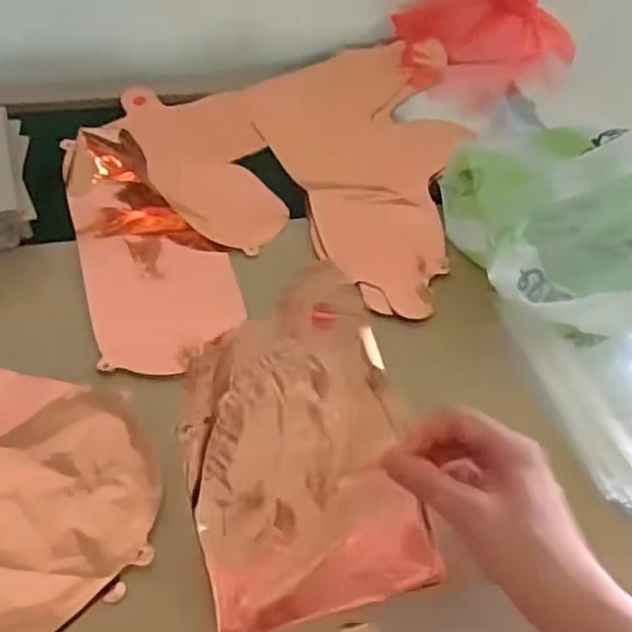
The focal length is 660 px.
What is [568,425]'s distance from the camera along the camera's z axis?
48.1 centimetres

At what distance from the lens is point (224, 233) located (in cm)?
59.8

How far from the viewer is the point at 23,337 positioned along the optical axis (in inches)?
22.88

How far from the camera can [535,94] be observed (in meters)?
0.797

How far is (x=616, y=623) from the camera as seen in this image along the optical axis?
297mm

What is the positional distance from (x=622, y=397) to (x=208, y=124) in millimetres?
508

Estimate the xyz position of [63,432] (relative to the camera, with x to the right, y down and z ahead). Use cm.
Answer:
(-17.0, 7.9, 44.7)

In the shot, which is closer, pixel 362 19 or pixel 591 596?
pixel 591 596

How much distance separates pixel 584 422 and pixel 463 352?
0.101m

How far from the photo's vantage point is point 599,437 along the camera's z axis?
47.9 cm

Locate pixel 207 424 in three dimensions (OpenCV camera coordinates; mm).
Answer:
(-61, 61, 373)

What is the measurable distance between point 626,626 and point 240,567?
199 mm

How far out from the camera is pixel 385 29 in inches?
35.75

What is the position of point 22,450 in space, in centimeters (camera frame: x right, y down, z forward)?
(-19.6, 8.9, 44.1)

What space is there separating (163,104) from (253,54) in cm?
22.4

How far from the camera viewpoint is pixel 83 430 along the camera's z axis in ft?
1.466

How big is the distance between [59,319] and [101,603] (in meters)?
0.293

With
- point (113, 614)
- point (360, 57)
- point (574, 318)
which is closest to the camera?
point (113, 614)

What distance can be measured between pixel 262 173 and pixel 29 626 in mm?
483

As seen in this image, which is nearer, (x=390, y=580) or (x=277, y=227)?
(x=390, y=580)

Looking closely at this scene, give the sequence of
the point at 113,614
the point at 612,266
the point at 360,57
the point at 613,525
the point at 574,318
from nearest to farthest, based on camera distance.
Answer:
the point at 113,614
the point at 613,525
the point at 574,318
the point at 612,266
the point at 360,57

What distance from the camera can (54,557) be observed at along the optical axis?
39.7cm

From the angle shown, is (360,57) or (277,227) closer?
(277,227)
